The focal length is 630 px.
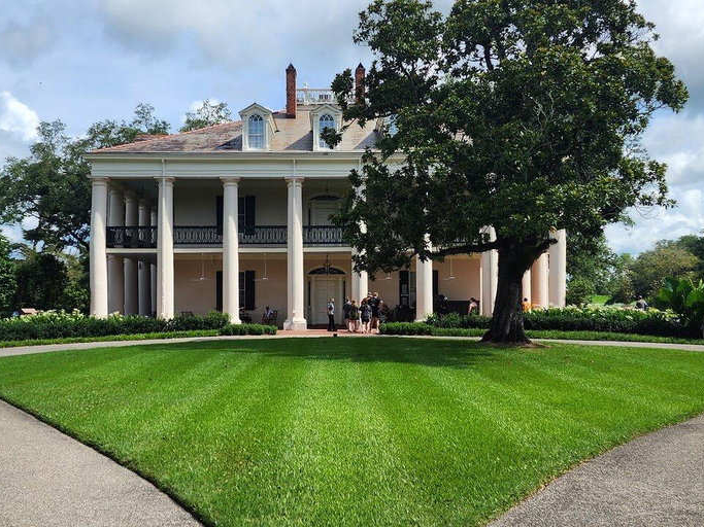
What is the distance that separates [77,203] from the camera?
3821 cm

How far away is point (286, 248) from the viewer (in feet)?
94.8

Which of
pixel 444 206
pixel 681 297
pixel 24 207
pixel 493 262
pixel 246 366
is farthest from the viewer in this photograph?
pixel 24 207

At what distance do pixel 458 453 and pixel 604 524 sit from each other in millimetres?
1723

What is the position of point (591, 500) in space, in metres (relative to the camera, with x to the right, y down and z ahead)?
(2.04, 2.03, 5.41)

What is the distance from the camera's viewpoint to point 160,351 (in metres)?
15.9

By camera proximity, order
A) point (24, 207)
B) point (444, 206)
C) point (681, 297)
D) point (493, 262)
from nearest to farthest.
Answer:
point (444, 206) → point (681, 297) → point (493, 262) → point (24, 207)

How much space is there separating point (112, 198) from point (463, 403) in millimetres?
25466

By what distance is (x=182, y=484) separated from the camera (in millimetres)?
5640

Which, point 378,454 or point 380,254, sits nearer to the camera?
point 378,454

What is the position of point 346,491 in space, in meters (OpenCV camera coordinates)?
(-0.04, 1.96, 5.41)

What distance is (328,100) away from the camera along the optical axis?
111ft

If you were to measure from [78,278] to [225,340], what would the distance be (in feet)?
119

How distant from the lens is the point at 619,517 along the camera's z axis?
5069 mm

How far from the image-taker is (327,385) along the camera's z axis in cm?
1009

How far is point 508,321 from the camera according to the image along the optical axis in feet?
57.1

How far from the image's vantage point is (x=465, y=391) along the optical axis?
9595 mm

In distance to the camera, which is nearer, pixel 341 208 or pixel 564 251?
pixel 341 208

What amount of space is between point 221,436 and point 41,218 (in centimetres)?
3781

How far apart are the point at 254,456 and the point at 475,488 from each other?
2.19m

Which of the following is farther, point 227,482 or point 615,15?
point 615,15

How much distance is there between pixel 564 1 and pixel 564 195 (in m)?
5.97

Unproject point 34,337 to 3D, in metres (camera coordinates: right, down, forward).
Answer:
(-11.18, 2.59, 22.05)
